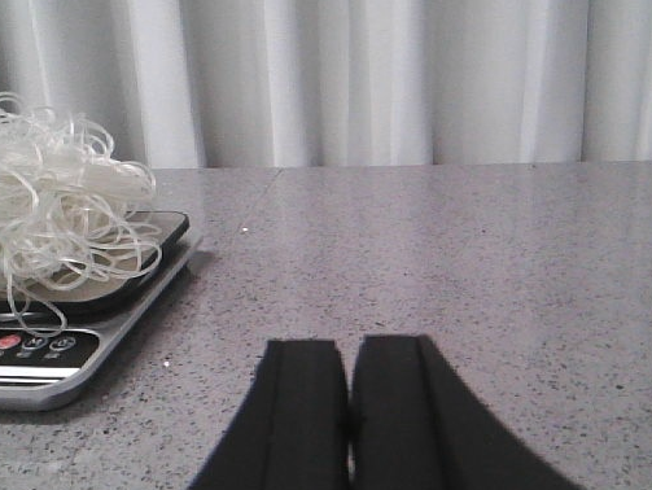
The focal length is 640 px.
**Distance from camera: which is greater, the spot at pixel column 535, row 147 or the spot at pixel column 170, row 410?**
The spot at pixel column 535, row 147

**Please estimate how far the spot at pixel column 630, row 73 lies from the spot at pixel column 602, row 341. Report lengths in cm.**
43.3 centimetres

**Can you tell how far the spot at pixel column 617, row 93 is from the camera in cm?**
68.4 centimetres

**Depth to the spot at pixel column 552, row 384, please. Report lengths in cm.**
31.9 centimetres

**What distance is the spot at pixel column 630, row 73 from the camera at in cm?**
67.3 centimetres

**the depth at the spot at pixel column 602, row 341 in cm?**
35.4 centimetres

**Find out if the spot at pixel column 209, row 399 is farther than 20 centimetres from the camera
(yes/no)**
Yes

